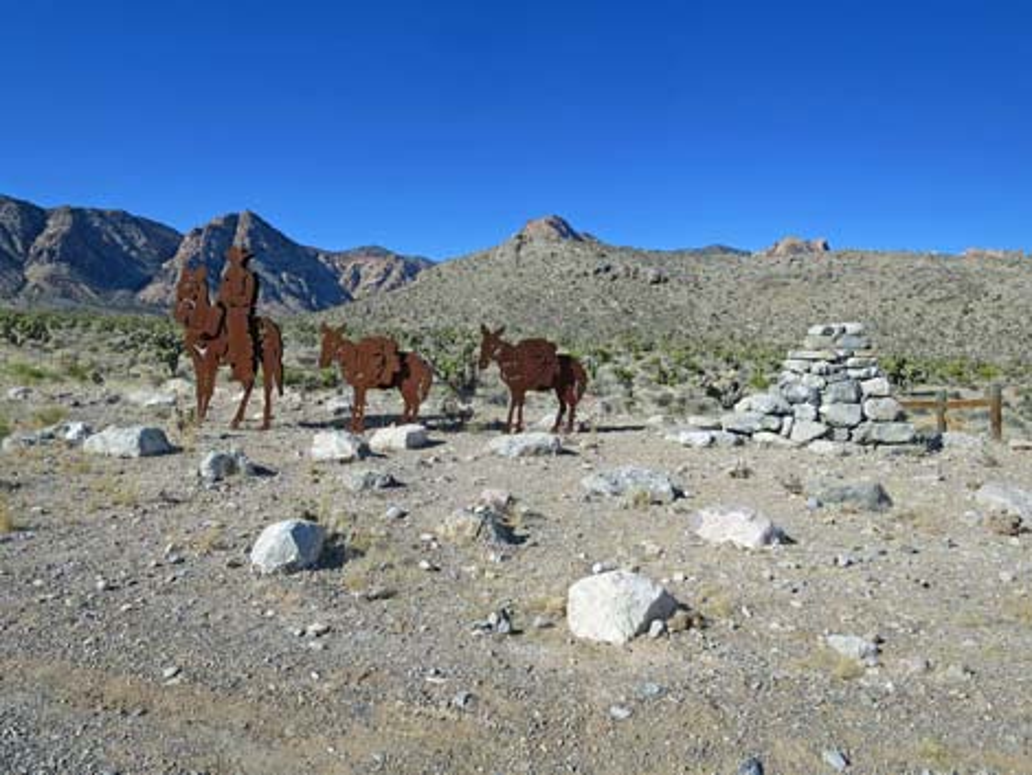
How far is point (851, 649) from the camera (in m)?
6.18
